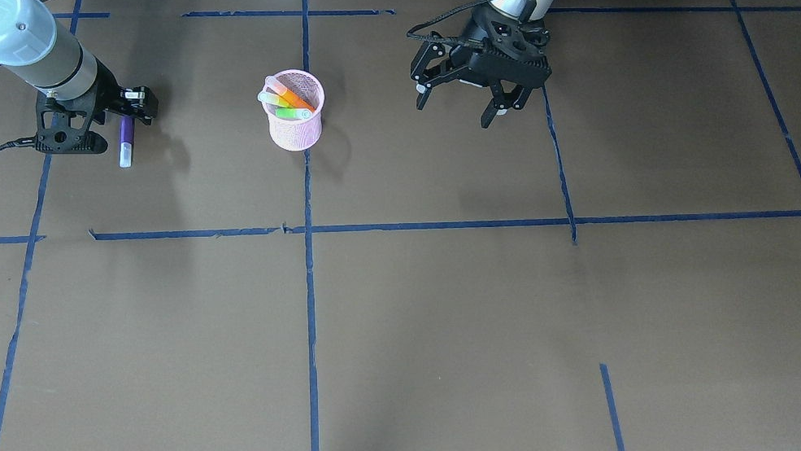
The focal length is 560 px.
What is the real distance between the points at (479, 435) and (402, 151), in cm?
41.3
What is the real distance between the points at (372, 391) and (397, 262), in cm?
17.9
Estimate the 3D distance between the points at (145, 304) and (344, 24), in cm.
55.8
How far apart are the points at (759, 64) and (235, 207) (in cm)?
94.4
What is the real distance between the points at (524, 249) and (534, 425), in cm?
23.8
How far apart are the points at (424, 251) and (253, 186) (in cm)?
27.5
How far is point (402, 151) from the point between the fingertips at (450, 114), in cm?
15.6
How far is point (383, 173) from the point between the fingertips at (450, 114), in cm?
17.2
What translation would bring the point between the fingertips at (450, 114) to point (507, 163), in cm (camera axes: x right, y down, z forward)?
11.7, 6.5, 14.5
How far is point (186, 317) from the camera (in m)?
0.777
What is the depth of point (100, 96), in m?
0.711
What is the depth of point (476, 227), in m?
0.850
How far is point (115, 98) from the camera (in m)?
0.751
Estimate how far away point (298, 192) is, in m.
0.858
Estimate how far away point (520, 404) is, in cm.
75.0
